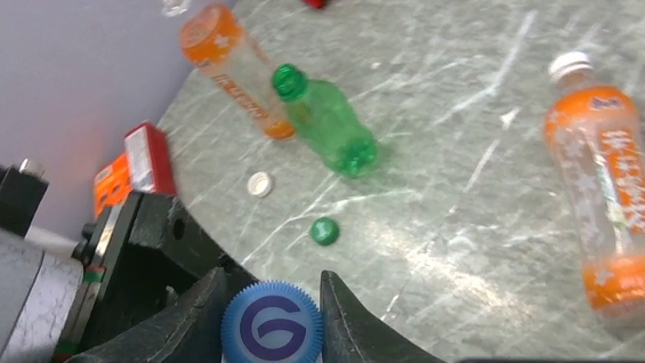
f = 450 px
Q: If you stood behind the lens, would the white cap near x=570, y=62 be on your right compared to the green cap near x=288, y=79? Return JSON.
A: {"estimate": "yes"}
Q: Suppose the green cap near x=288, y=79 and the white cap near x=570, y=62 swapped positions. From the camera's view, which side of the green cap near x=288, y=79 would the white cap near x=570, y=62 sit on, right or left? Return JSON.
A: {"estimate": "left"}
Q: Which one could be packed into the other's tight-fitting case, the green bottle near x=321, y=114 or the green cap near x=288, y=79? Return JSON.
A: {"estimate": "the green cap"}
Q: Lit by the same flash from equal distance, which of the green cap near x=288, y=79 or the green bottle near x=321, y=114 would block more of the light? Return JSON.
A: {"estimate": "the green bottle"}
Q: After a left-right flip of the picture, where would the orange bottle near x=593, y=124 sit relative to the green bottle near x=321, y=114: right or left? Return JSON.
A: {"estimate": "left"}
